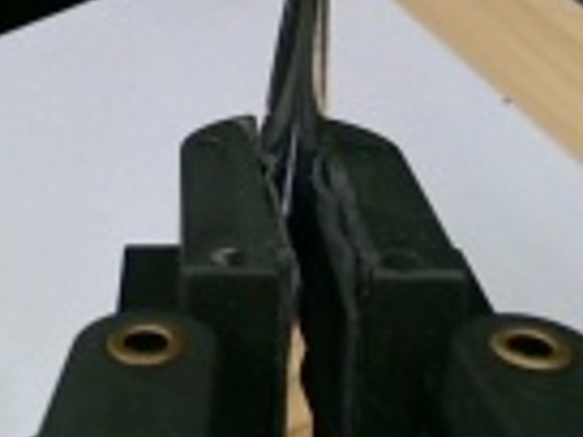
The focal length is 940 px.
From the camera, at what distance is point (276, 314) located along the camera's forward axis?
78 millimetres

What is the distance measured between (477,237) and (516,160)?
5.0cm

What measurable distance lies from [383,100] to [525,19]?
12.2 cm

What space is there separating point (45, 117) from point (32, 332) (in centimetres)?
13.2

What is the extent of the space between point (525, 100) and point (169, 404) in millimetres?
457

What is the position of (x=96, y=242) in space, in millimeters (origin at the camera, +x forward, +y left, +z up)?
(423, 90, -10)

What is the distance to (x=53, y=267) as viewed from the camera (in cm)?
41.5

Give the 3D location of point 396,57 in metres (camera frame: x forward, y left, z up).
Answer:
(0.489, -0.054, 0.084)

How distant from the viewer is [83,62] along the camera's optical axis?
0.503 meters

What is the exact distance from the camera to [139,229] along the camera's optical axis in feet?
1.399

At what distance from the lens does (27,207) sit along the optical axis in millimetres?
440

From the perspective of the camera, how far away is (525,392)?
6.9 cm

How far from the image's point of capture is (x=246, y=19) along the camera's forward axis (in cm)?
51.6

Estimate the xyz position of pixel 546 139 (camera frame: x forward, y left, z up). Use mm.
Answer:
(447, -117, 38)

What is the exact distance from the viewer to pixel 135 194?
441 millimetres

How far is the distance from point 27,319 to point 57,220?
0.179 ft

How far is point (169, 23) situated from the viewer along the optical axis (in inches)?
20.46
